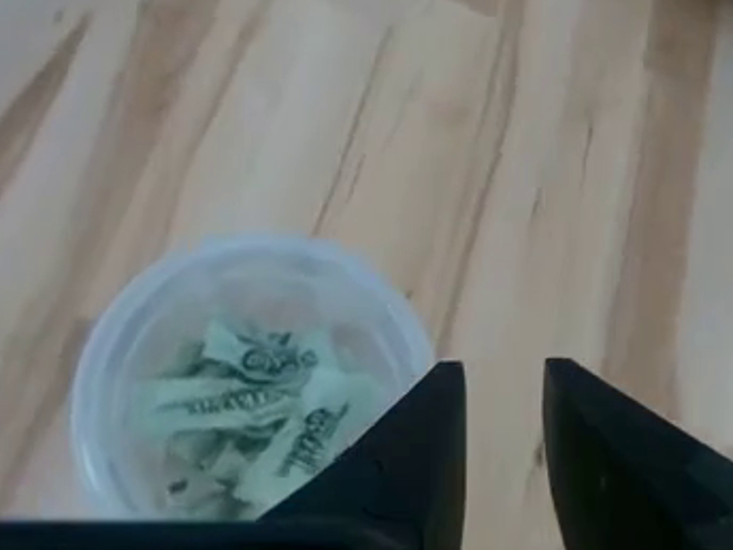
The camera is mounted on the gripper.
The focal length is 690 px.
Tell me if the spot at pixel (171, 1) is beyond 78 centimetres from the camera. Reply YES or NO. NO.
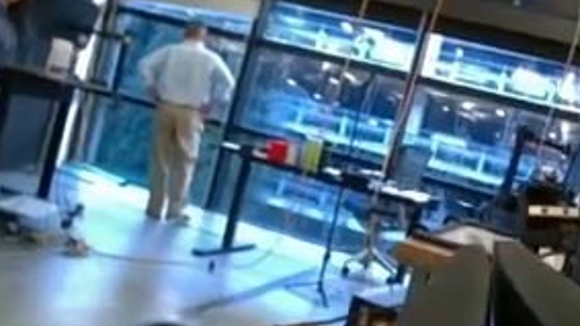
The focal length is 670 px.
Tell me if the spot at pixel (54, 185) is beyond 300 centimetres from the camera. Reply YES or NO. YES.
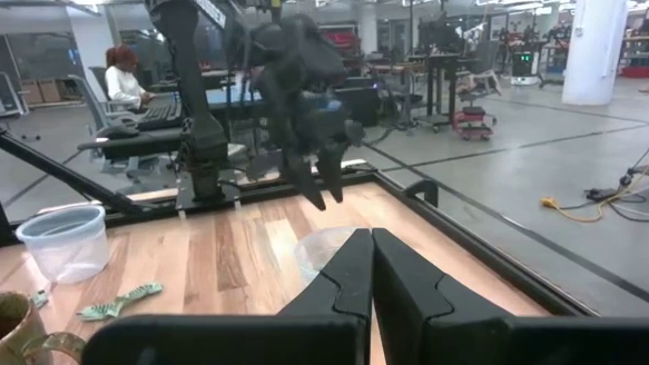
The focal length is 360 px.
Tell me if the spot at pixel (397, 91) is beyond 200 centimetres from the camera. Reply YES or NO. YES.
